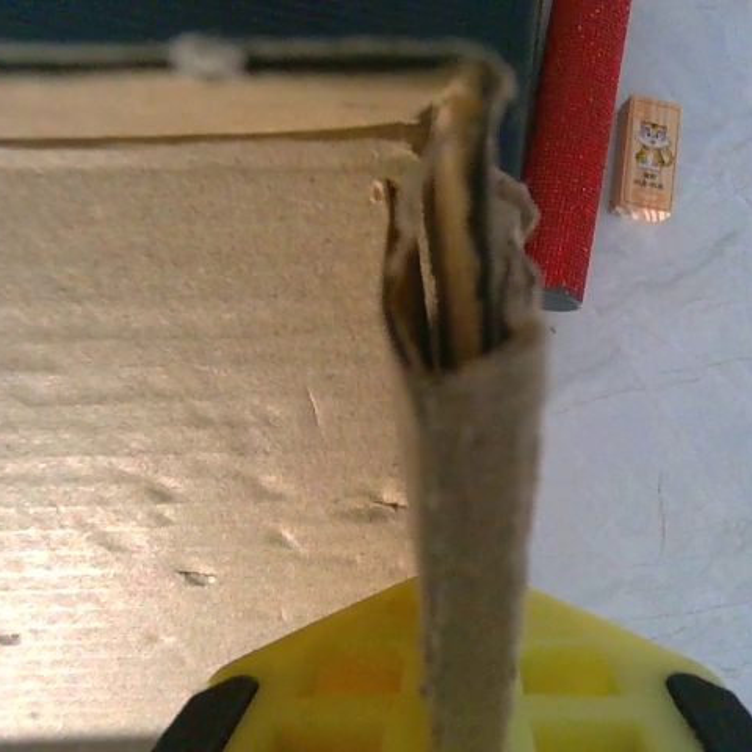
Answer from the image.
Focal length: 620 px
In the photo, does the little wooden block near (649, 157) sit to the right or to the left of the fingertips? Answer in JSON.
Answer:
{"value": "right"}
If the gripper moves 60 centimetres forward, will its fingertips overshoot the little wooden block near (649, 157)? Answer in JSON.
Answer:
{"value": true}
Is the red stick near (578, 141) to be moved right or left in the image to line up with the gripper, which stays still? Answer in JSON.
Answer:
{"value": "left"}
